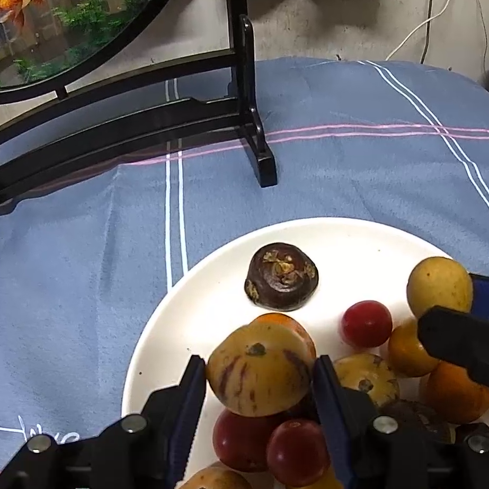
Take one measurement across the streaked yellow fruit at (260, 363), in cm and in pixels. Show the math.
True size ≈ 3.6 cm
Endpoints: (240, 327), (286, 410)
Size in the image = √((286 - 240)² + (410 - 327)²) = 95 px
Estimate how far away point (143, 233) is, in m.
0.27
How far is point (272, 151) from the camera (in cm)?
31.7
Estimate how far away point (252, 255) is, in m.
0.22
